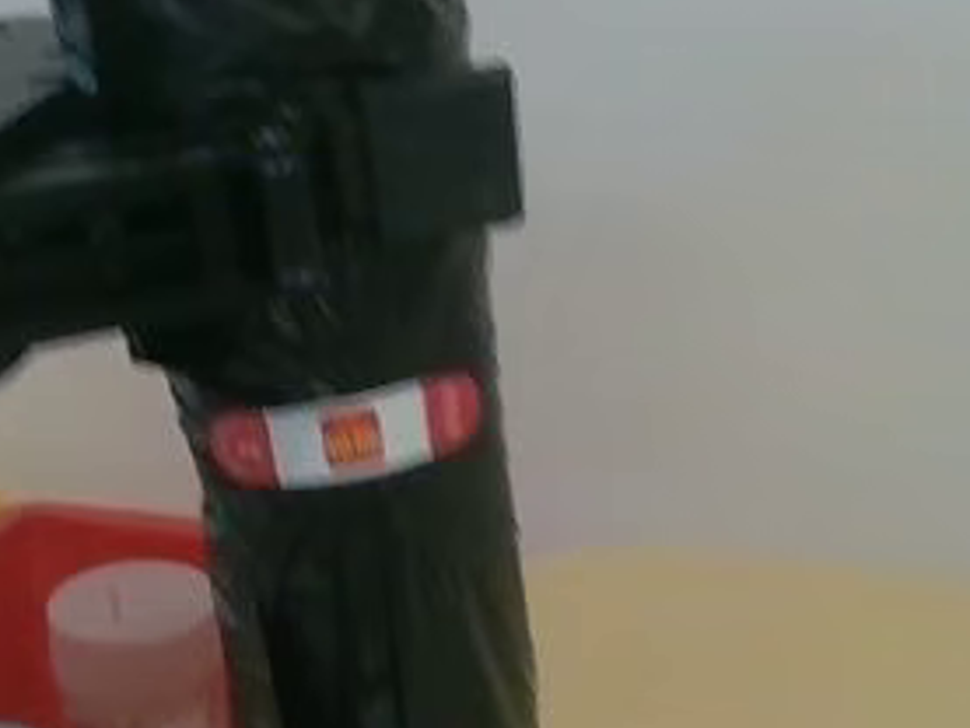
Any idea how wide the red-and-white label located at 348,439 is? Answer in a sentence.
It's about 1 centimeter across.
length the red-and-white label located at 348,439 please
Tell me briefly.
About 3 centimeters.
